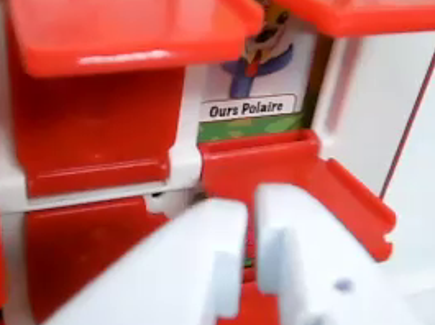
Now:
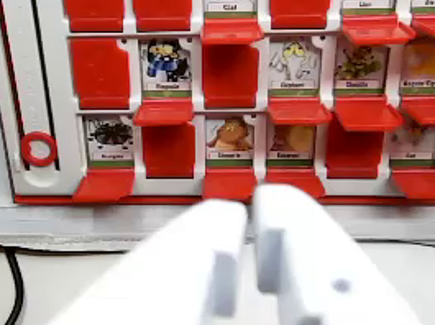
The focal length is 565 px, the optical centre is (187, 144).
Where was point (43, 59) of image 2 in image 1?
out of view
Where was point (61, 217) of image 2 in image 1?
out of view
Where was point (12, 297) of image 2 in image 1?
out of view
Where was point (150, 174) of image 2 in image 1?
out of view
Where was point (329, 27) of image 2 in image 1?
out of view
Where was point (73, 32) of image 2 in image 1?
out of view
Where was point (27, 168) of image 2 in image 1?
out of view
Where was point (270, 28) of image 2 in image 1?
out of view
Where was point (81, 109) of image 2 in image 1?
out of view
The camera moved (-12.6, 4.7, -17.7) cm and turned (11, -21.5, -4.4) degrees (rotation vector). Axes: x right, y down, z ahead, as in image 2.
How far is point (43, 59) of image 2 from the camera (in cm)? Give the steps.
Match in image 1: out of view, so can't triangulate
Depth by eye ≈ 27.4 cm
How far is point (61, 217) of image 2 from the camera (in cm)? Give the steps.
Match in image 1: out of view, so can't triangulate
Depth by eye ≈ 31.1 cm
